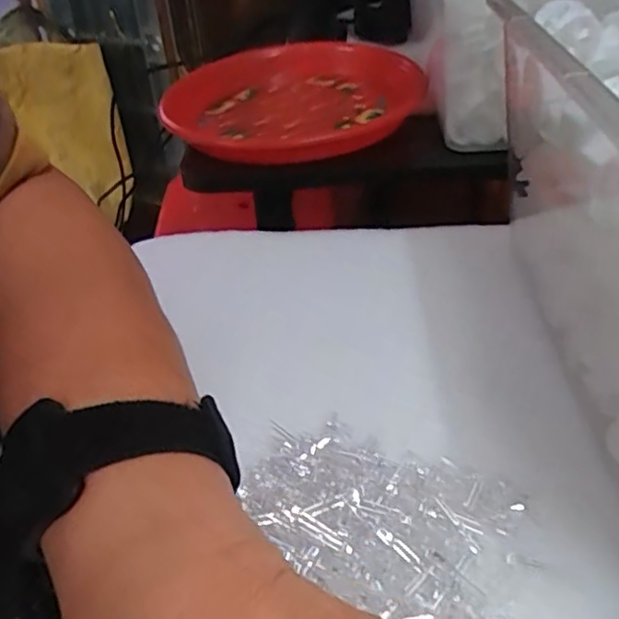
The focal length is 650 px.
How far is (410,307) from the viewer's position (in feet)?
1.245

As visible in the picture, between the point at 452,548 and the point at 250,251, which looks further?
the point at 250,251

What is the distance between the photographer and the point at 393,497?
0.246 m

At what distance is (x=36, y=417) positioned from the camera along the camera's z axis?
0.626 feet

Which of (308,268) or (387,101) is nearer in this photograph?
(308,268)

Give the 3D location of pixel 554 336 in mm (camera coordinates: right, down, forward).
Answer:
(122, 13, 324)

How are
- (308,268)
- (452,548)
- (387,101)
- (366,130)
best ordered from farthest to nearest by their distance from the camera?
(387,101), (366,130), (308,268), (452,548)

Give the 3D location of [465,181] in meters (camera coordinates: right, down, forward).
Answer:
(0.120, -0.098, 0.501)

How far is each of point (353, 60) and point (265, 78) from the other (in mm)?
87

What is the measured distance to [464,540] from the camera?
23.7 centimetres

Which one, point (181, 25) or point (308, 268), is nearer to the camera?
point (308, 268)

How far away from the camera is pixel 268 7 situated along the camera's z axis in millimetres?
1115

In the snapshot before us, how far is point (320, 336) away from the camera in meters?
0.382

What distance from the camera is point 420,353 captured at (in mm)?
361

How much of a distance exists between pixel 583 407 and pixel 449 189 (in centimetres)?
25.6

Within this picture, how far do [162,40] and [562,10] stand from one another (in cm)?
119.3

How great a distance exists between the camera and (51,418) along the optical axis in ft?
0.624

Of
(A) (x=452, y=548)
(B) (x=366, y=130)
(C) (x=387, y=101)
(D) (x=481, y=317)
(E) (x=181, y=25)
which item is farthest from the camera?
(E) (x=181, y=25)

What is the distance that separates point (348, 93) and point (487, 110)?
0.546 feet

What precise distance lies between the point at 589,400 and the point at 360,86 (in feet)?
1.387

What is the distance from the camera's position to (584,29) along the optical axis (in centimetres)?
29.1

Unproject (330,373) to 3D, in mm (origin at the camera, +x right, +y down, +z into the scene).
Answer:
(12, 36, 371)

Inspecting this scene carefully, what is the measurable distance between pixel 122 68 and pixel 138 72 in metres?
0.041
